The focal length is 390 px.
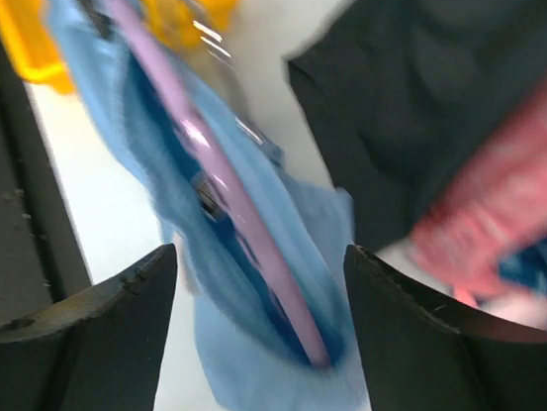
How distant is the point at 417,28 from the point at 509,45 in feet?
0.427

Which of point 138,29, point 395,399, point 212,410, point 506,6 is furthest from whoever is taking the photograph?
point 212,410

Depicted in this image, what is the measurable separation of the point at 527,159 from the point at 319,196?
8.56 inches

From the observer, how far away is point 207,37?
47.8cm

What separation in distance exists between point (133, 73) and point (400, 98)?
0.256m

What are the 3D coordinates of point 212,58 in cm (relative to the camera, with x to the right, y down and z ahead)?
(-7.5, -18.0, 47.4)

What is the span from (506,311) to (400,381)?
373mm

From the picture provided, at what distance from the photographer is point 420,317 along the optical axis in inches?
3.19

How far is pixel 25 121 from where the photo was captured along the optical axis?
1.436 ft

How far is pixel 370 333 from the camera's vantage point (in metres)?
0.115

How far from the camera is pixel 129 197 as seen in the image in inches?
16.68

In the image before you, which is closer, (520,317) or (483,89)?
(483,89)

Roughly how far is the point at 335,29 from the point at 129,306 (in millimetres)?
470

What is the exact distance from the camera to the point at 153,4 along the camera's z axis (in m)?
0.469

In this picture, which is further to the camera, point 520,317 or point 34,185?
point 34,185

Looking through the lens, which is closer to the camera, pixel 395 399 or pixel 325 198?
pixel 395 399

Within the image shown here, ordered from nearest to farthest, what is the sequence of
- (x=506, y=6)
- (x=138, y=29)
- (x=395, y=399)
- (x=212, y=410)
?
(x=395, y=399) < (x=138, y=29) < (x=506, y=6) < (x=212, y=410)

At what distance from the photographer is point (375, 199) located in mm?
420

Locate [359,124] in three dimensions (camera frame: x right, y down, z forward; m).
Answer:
(0.100, -0.095, 0.455)

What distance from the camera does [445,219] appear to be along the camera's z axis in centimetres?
33.1

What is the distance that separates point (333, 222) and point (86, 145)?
29.2cm

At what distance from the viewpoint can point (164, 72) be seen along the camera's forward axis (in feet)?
0.611

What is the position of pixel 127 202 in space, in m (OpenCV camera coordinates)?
(-0.162, -0.003, 0.422)
